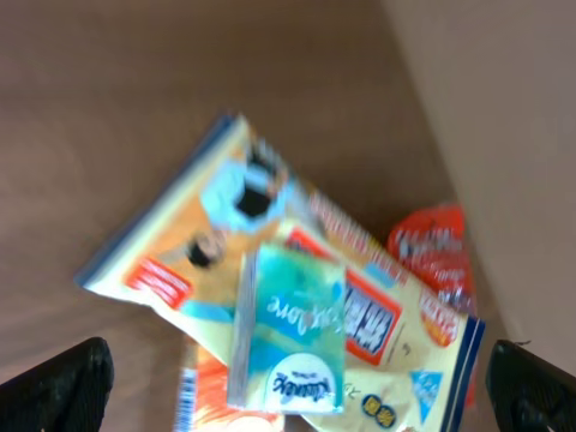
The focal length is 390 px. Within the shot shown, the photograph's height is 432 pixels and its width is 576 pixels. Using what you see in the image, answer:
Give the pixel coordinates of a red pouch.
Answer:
(436, 245)

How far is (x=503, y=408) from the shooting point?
8.6cm

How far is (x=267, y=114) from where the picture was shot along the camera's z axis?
0.936 ft

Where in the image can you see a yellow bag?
(196, 228)

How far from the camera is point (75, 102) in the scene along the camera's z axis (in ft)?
0.71

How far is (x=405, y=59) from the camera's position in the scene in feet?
1.28

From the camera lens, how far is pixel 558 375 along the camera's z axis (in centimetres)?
7.1

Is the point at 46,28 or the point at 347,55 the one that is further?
the point at 347,55

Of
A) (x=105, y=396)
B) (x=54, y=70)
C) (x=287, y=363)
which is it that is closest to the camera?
(x=105, y=396)

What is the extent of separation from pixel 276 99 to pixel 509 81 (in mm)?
210

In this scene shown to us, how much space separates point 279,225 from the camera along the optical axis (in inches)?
8.87

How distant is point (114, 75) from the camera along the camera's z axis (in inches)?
9.14

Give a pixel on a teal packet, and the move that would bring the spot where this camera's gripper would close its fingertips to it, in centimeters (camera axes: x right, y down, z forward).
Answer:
(293, 330), offset (0.0, 2.0, 8.9)

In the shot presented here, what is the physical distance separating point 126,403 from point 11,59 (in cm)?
18.8

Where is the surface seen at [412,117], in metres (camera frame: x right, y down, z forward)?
(0.122, -0.097, 0.377)

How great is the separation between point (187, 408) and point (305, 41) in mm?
279

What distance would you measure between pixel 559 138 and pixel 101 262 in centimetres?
34.8

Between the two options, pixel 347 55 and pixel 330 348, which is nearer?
pixel 330 348

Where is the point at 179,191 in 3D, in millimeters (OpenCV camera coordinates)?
(-62, -14, 226)

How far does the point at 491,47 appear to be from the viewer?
0.34 m
